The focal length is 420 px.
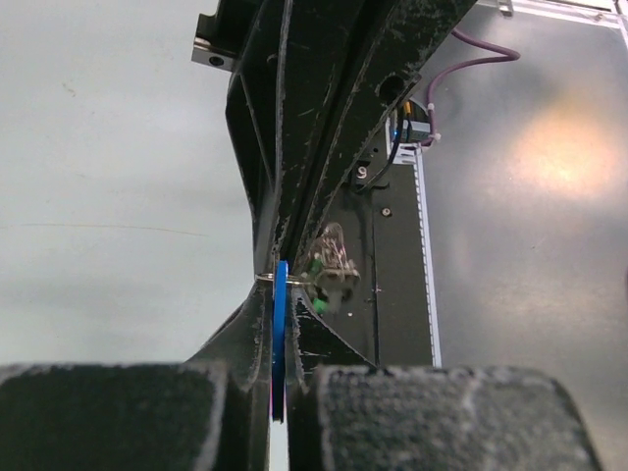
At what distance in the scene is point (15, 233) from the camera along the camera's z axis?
0.40m

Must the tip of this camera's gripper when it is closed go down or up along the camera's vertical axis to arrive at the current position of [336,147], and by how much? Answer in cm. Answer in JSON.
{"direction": "up", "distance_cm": 4.7}

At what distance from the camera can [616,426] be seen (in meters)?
0.46

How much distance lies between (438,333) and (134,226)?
341 millimetres

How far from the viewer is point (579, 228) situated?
0.55 meters

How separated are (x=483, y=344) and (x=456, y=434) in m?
0.47

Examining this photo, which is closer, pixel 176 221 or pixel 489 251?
pixel 176 221

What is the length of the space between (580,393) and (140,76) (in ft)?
2.03

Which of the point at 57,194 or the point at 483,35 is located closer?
the point at 57,194

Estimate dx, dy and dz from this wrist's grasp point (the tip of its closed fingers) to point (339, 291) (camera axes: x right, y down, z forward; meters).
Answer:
(0.037, 0.040, 0.302)

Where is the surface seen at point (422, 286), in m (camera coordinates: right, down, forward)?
(0.118, 0.056, 0.473)

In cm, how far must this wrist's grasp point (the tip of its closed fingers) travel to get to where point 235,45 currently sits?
9.6

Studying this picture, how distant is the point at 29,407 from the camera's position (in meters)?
0.03

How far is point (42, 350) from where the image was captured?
0.37 metres

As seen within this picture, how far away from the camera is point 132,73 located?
0.50m

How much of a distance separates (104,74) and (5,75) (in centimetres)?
11.0

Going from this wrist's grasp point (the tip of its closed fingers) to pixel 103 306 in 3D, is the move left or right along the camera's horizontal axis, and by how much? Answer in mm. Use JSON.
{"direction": "left", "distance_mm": 194}

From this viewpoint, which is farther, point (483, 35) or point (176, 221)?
point (483, 35)

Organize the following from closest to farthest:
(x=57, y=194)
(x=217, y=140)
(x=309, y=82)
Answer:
(x=309, y=82)
(x=57, y=194)
(x=217, y=140)

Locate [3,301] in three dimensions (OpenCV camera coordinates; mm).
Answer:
(-295, 63, 379)

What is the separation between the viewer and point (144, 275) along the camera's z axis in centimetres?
41.7

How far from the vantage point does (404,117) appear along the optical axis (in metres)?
0.55

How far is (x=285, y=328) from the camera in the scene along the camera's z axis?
0.327 feet

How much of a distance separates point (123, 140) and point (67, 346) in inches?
9.09

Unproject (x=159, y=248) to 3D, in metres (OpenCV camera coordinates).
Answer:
(-0.162, 0.014, 0.430)

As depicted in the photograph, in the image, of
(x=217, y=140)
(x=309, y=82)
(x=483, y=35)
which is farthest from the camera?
(x=483, y=35)

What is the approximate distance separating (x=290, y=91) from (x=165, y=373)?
10.5 centimetres
